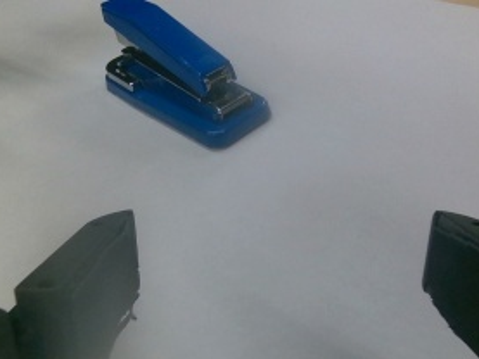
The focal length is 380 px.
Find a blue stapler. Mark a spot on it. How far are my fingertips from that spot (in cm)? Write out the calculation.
Where the fingertips would meet: at (276, 228), depth ≈ 11.2 cm
Blue stapler: at (170, 73), depth ≈ 24.0 cm
Forward = object depth - fingertip depth = 24.0 - 11.2 = 12.8 cm
Right of the fingertips ≈ -5.8 cm
Down from the fingertips ≈ -9.2 cm
Distance = √(forward² + right² + down²) = √(12.8² + (-5.8)² + (-9.2)²) = 16.8 cm
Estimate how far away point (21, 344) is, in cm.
6.5
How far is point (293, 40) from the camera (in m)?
0.305
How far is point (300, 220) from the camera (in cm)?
17.8
